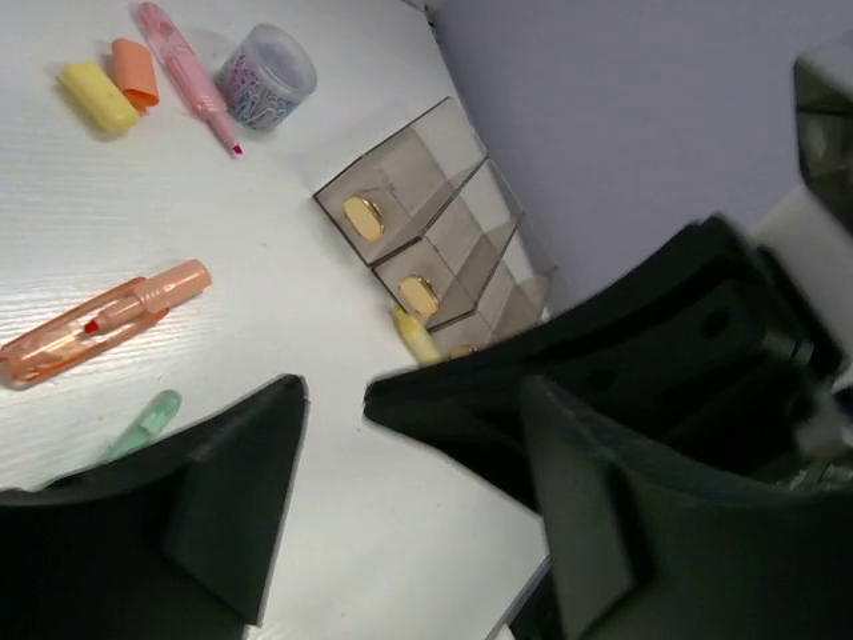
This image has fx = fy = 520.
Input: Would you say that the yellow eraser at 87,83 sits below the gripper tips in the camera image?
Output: No.
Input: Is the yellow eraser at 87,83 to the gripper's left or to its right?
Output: left
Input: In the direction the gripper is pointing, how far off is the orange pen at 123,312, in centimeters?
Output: 10.0
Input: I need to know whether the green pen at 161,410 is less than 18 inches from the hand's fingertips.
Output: Yes.
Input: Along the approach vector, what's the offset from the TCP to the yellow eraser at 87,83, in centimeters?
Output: 21.8
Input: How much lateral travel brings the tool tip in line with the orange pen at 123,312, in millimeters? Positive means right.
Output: -159
